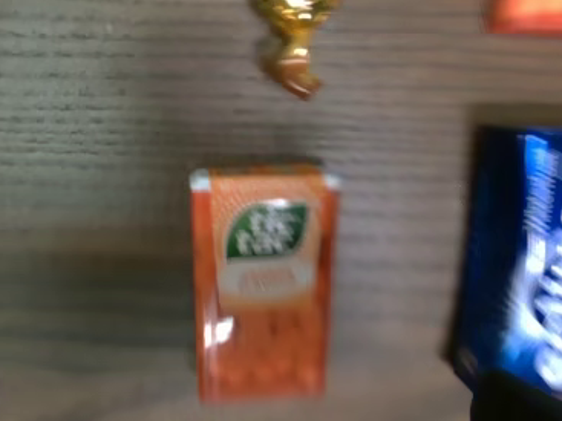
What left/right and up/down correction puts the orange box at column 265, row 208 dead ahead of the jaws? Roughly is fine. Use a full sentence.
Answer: In the wrist camera view, aligning the jaws with the orange box at column 265, row 208 takes a move of 8 millimeters to the right and 21 millimeters up.
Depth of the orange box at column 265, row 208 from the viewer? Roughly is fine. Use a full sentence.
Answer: The orange box at column 265, row 208 has a depth from the camera of 123 millimeters.
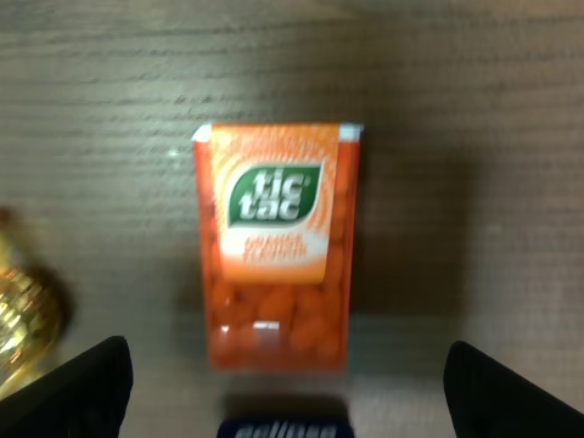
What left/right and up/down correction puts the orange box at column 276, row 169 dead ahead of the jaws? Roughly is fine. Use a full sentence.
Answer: In the wrist camera view, aligning the jaws with the orange box takes a move of 2 millimeters to the left and 44 millimeters up.
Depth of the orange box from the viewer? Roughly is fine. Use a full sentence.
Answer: The orange box has a depth from the camera of 92 millimeters.
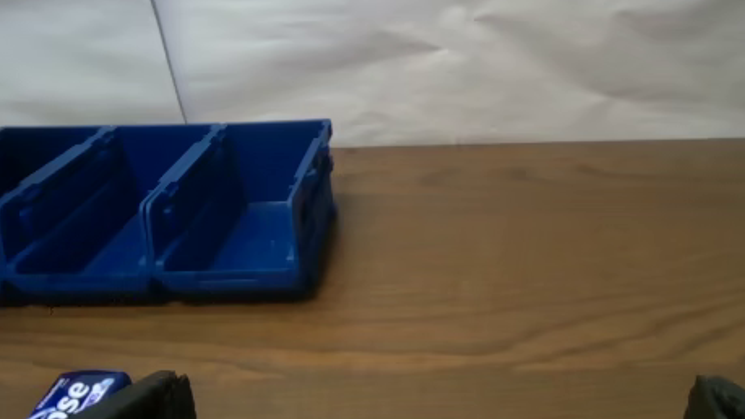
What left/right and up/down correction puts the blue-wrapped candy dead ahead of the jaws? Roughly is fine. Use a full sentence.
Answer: In the wrist camera view, aligning the jaws with the blue-wrapped candy takes a move of 199 millimeters to the left and 144 millimeters down.
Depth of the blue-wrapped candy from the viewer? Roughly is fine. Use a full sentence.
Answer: The blue-wrapped candy has a depth from the camera of 285 millimeters.
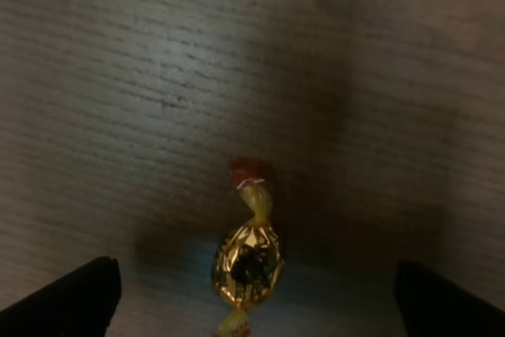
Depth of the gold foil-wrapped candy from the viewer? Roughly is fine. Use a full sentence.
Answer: The gold foil-wrapped candy has a depth from the camera of 94 millimeters.
